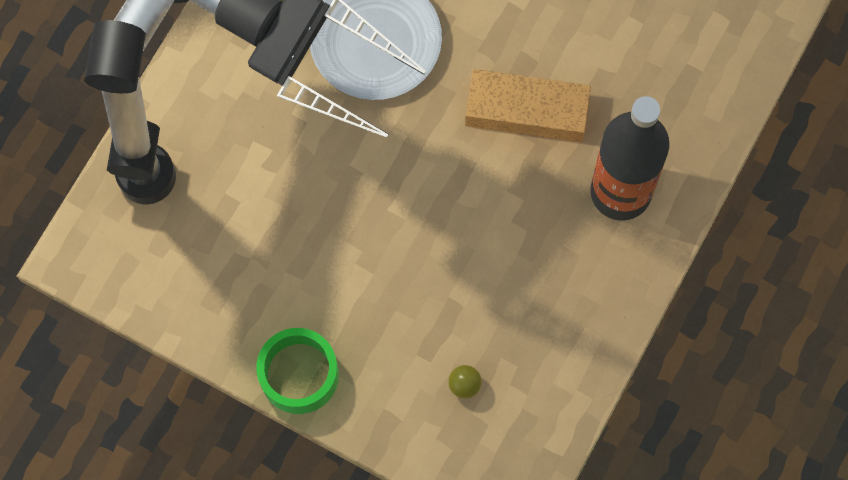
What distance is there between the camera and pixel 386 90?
7.858 feet

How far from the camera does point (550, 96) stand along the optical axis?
2.37m

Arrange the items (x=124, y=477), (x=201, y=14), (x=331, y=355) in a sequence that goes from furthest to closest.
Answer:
(x=124, y=477) > (x=201, y=14) > (x=331, y=355)

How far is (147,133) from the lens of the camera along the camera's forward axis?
7.244ft

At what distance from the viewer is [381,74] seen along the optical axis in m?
2.42

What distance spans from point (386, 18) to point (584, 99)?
0.27 metres

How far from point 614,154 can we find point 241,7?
1.513 feet

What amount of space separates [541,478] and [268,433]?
830 millimetres

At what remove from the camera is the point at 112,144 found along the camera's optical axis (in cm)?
226.3

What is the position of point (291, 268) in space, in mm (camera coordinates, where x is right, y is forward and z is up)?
(-161, 2354, -35)

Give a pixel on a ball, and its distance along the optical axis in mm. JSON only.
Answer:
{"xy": [465, 381], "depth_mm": 2274}

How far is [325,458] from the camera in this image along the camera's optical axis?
3.01 meters

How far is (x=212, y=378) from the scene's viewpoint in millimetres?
2318

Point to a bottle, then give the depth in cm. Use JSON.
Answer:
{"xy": [630, 161], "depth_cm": 217.1}

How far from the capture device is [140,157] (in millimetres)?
2249

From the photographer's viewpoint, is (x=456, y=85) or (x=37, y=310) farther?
(x=37, y=310)

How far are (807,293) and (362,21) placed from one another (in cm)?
129.2

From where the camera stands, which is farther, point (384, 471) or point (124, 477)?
point (124, 477)

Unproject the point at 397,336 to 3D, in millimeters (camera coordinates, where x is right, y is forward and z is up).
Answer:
(-32, 2330, -116)
